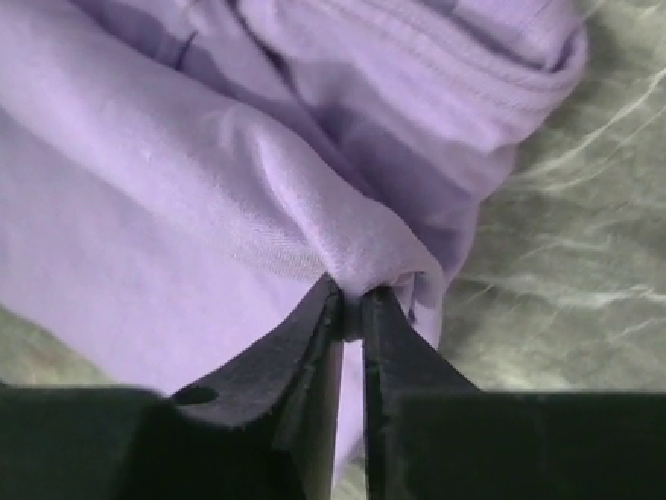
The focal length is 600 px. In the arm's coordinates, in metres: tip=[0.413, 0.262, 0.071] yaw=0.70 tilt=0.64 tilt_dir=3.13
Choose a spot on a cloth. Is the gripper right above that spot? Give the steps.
Cloth: pixel (183, 131)
Spot straight below the gripper: (416, 228)
Error right in the picture ≈ -0.055 m
Error up in the picture ≈ 0.031 m
Picture right, in the arm's axes = (cos(yaw), sin(yaw)) = (cos(0.70), sin(0.70)) = (0.765, 0.644)
Picture up, in the arm's axes = (-sin(yaw), cos(yaw)) = (-0.644, 0.765)
Move = error right * picture right + error up * picture up = -0.055 * (0.765, 0.644) + 0.031 * (-0.644, 0.765) = (-0.062, -0.012) m
Target = tip + move = (0.413, 0.262) + (-0.062, -0.012) = (0.351, 0.250) m
Distance to move = sqrt((-0.062)^2 + (-0.012)^2) = 0.063 m
Lined up (within 0.02 m)? 0.063 >= 0.02, so no
